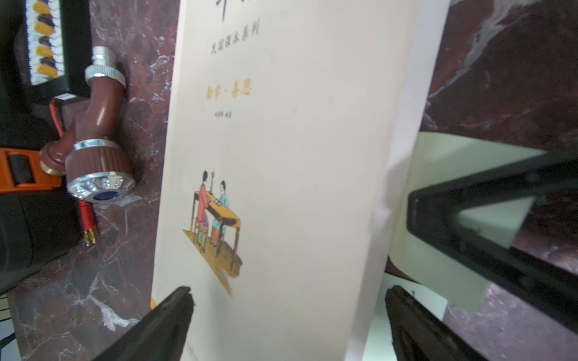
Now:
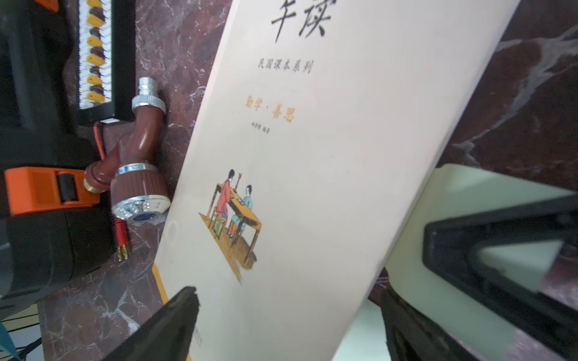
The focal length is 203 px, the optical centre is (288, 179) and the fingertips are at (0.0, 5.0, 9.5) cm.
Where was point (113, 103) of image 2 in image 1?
[67, 77]
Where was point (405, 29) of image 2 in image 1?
out of view
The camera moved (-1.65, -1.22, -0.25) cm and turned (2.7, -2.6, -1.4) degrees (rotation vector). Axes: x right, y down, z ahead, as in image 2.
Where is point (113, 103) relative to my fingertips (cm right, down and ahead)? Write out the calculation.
Match in image 1: (67, 77)
Lens distortion: small
Without the rotation = (67, 77) rotated by (-2.7, 2.6, 1.4) degrees = (93, 88)
Shift in x = 93 − 113 = -20 px
Pixels from centre = 93 − 288 = -195 px
Depth = (focal length × move right − pixels from centre × move ahead) / shift = (203 × (-1.65) − (-195) × (-0.25)) / (-20) = (-334.95 − 48.75) / (-20) = -383.7 / (-20) = 19.2 cm
Right of the camera ≈ -16.6 cm
Down from the camera ≈ -6.7 cm
From the fingertips = (right, down, depth) − fingertips = (-16.6, -6.7, 19.2) − (0.0, 5.0, 9.5) = (-16.6, -11.7, 9.7) cm
If I closed now, would that point be between the fingertips? no
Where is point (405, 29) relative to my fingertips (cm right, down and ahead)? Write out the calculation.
Match in image 1: out of view, so can't triangulate
Estimated depth ≈ 8.3 cm
Right of the camera ≈ 4.8 cm
Down from the camera ≈ -5.8 cm
From the fingertips = (right, down, depth) − fingertips = (4.8, -5.8, 8.3) − (0.0, 5.0, 9.5) = (4.8, -10.8, -1.2) cm
If I closed now, would that point be between the fingertips? no
